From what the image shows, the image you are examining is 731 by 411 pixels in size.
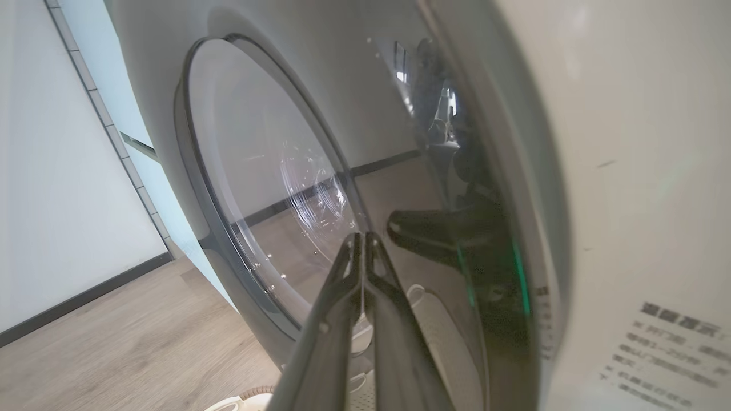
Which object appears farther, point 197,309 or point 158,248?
point 158,248

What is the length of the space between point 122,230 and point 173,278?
0.24m

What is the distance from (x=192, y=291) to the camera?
900 mm

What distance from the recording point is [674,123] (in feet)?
0.23

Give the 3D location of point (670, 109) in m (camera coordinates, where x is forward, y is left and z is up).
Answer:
(0.068, -0.079, 0.025)

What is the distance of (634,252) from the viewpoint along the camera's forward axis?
8.8 centimetres

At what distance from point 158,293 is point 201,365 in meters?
0.38

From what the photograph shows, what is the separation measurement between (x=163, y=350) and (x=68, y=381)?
0.772ft

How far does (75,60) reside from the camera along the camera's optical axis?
0.74 m

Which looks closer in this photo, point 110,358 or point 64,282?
point 110,358

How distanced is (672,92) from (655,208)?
3.3 cm

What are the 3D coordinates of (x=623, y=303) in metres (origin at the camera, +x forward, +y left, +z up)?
(0.098, -0.094, -0.036)

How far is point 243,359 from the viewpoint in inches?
26.54

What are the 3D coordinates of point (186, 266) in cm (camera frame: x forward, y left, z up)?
(102.5, 65.6, -23.2)

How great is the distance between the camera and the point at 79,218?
2.789ft

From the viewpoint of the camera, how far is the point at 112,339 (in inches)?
29.85

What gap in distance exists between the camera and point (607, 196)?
0.290 ft

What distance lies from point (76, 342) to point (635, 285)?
3.921 ft

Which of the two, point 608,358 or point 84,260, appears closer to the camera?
point 608,358

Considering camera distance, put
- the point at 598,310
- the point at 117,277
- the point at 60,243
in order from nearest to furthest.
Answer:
the point at 598,310
the point at 60,243
the point at 117,277

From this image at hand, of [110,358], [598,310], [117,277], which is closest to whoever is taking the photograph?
[598,310]

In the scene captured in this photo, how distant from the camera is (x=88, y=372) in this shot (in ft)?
2.20

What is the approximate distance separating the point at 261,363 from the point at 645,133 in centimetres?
78.4
